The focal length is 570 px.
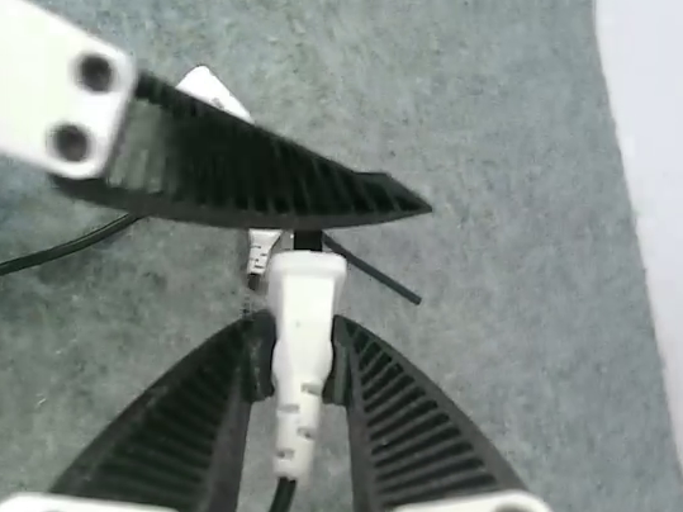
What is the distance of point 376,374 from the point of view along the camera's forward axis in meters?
0.110

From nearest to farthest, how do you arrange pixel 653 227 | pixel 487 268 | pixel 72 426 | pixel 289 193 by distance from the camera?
pixel 289 193
pixel 72 426
pixel 487 268
pixel 653 227

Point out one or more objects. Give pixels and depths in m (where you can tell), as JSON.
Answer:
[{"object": "socket", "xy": [213, 93]}, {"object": "tabletop", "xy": [496, 126], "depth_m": 0.414}, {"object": "two-prong plug", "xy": [302, 314], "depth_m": 0.126}]

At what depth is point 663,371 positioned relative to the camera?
18.76 inches

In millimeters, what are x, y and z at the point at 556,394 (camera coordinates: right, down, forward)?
(156, 100, 418)

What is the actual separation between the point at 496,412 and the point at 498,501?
33.3cm

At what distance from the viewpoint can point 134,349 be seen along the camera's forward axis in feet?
0.947

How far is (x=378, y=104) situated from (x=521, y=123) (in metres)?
0.125

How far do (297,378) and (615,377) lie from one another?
15.85 inches

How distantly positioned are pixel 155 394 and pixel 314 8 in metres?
0.311

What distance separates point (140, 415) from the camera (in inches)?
3.69

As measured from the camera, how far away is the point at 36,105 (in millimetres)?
73

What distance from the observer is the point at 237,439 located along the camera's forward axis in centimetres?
10.1

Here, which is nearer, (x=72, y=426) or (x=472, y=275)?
(x=72, y=426)

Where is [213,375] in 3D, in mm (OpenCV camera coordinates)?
(-24, 22, 107)

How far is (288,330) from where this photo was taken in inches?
4.86

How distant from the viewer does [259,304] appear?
0.319 m

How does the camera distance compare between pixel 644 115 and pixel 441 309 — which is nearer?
pixel 441 309
